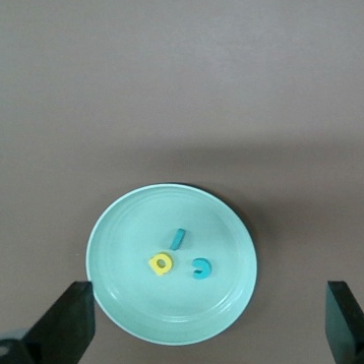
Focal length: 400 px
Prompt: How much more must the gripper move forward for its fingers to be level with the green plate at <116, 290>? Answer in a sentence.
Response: In the pointing direction, the distance still to close between the jaws and the green plate at <116, 290> is 29.9cm.

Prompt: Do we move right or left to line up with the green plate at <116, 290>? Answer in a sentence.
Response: From the hand's current position, the green plate at <116, 290> is to the left.

